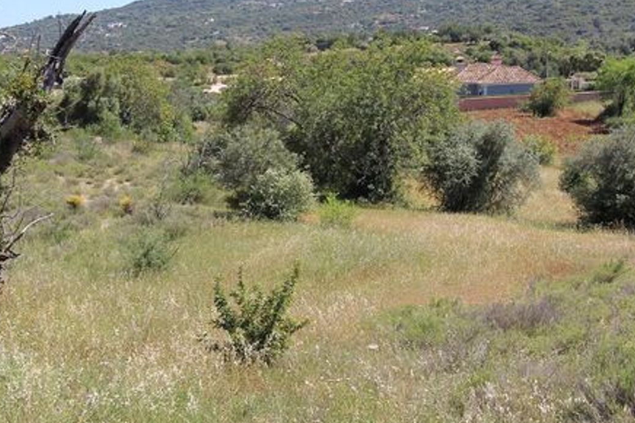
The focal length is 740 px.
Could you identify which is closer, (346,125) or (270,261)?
(270,261)

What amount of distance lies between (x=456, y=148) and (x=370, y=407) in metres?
23.5

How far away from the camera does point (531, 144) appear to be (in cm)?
3337

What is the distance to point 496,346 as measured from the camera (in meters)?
7.69

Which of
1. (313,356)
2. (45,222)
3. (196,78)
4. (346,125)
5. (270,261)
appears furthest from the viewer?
(196,78)

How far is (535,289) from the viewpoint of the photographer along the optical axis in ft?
37.8

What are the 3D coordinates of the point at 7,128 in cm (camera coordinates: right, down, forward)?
(-261, -70, 598)

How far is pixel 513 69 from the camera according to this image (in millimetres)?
80226

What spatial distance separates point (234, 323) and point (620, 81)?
2105 inches

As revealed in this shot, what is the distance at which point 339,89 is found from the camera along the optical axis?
93.1 feet

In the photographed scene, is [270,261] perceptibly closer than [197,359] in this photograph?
No

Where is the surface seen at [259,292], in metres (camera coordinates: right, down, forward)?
(-0.62, 0.85, 7.79)

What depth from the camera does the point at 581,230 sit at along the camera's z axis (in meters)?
23.5

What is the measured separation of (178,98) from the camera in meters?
51.1

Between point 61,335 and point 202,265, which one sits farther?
point 202,265

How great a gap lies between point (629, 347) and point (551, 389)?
4.88 ft

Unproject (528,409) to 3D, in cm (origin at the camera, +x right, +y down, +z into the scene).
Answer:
(141, 135, 528)

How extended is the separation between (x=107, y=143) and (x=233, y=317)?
32.6 metres

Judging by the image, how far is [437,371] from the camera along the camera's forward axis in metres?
6.64

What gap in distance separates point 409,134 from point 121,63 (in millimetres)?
26532

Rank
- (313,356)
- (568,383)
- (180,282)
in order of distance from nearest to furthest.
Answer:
(568,383), (313,356), (180,282)

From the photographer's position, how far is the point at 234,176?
22.7 metres

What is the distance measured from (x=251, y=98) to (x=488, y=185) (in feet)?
34.2
